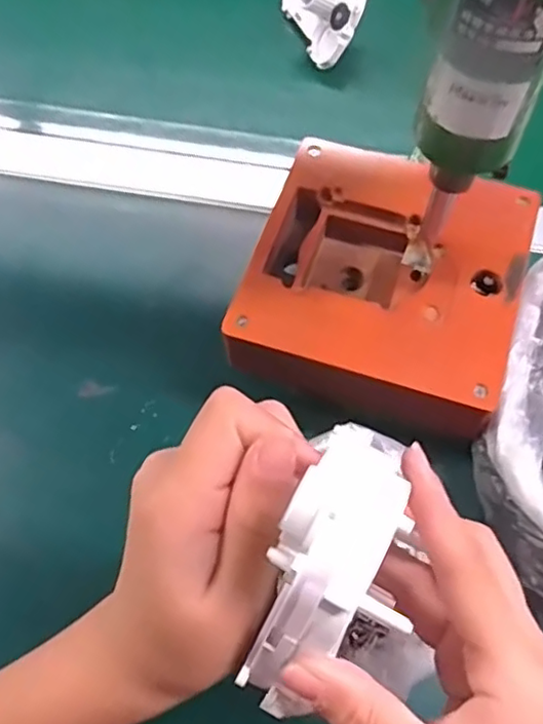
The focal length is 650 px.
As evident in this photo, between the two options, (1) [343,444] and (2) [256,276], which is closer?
(1) [343,444]

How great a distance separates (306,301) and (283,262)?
54 millimetres

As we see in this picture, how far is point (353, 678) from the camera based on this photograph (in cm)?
19.0

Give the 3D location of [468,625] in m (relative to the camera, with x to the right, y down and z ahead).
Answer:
(0.059, 0.080, 0.193)

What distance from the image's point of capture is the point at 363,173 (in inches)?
15.31

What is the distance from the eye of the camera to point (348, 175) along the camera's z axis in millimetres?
390

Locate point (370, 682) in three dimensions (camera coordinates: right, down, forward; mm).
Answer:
(29, 95, 190)

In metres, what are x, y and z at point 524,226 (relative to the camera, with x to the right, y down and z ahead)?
(0.147, -0.079, 0.375)

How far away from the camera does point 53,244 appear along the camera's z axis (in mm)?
485

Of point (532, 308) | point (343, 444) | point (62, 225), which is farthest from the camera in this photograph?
point (62, 225)

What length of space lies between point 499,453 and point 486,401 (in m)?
0.027

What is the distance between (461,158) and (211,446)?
0.165m

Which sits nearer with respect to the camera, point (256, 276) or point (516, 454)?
point (516, 454)

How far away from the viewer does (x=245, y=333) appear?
1.155ft

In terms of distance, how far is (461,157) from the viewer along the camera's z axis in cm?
26.8

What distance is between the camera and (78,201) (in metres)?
0.491

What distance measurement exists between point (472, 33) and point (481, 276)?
0.563 ft

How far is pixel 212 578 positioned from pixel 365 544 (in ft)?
0.154

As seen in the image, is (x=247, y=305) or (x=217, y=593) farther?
(x=247, y=305)

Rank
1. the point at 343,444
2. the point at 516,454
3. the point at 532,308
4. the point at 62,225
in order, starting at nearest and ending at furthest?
the point at 343,444, the point at 516,454, the point at 532,308, the point at 62,225

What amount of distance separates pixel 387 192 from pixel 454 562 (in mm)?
251

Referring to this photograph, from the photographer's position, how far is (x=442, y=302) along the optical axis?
35.7 cm

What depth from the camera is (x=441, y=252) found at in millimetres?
371
